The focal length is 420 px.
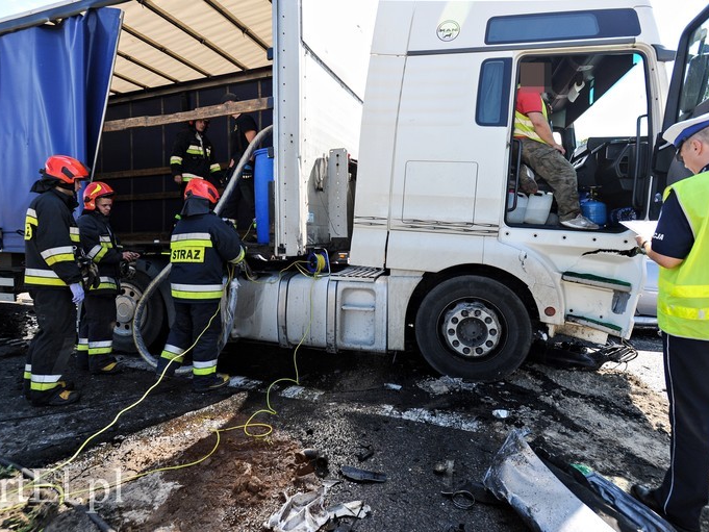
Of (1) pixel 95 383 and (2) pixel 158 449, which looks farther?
(1) pixel 95 383

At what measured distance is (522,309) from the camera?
3.25 metres

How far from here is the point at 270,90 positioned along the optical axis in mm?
5754

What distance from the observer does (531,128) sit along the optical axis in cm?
328

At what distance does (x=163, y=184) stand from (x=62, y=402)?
11.6 ft

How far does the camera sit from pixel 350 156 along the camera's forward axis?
438 centimetres

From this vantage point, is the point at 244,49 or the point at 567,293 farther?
the point at 244,49

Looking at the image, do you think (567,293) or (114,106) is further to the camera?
(114,106)

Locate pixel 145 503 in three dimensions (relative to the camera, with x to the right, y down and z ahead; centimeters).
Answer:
(-105, 119, 205)

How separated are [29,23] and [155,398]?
3.88 metres

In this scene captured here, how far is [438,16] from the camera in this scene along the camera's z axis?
323cm

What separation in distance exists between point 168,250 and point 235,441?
2.32m

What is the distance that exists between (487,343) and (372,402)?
101 cm

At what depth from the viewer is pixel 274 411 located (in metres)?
3.07

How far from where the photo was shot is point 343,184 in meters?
3.81

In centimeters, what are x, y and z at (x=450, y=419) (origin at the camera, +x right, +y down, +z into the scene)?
(67, 108, 298)

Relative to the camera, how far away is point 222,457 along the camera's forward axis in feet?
8.04

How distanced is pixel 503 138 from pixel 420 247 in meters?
1.01

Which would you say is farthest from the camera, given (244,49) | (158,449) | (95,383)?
(244,49)

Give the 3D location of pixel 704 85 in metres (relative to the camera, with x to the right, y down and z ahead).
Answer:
(2.14, -1.10, 2.67)

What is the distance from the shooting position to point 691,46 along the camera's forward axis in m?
2.76

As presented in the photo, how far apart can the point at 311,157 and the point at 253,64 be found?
3.06 metres

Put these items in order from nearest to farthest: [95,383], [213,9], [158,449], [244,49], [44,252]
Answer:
[158,449]
[44,252]
[95,383]
[213,9]
[244,49]
